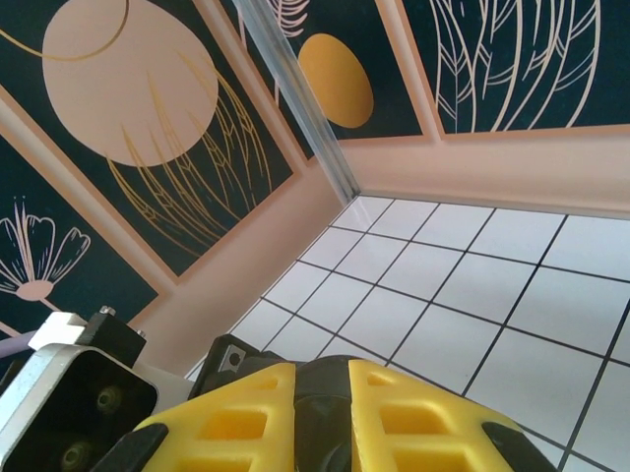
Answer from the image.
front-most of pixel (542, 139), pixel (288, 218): pixel (542, 139)
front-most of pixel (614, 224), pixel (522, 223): pixel (614, 224)
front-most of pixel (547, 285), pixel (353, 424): pixel (353, 424)
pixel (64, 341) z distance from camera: 14.8 cm
